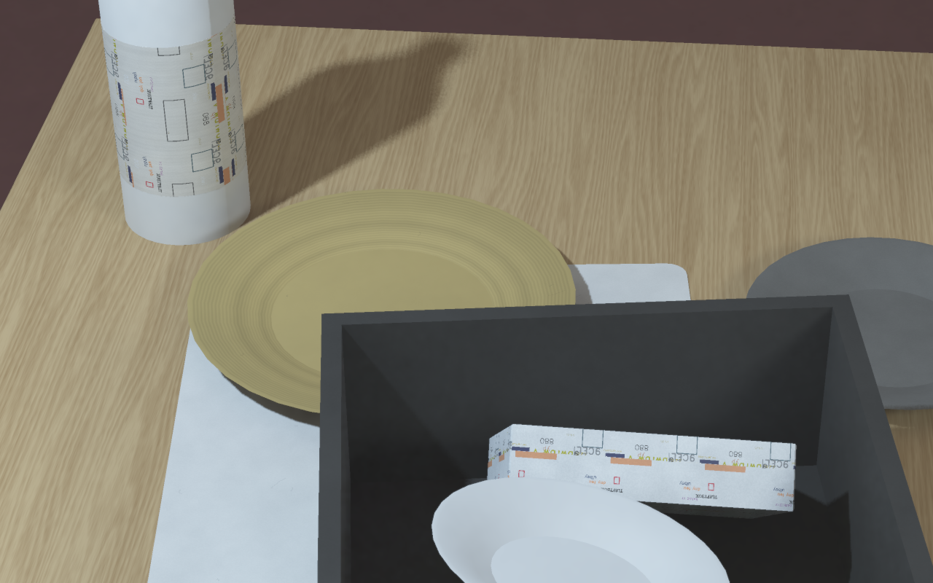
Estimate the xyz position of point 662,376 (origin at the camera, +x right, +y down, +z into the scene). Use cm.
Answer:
(11.3, 4.9, 128.9)

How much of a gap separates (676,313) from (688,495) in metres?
0.12

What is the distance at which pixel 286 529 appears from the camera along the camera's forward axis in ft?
4.26

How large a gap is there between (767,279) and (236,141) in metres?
0.37

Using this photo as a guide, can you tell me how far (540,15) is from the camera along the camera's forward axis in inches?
141.99

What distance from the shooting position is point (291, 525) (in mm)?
1301

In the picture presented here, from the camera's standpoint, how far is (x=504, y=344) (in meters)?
1.27

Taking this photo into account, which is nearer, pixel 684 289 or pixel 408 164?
pixel 684 289

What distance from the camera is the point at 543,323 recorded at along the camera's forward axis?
1263 millimetres

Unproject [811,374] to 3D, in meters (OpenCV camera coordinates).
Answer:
(0.199, 0.048, 1.293)

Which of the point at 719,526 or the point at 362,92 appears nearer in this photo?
the point at 719,526

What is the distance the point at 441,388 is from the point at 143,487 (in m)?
0.19

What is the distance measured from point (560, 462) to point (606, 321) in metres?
0.11

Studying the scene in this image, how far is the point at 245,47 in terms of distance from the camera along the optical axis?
1.76 meters

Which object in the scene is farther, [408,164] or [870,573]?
[408,164]

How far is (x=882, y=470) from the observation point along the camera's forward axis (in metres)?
1.15

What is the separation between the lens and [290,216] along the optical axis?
1.53 metres

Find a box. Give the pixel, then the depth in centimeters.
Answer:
(655,468), 120.0 centimeters
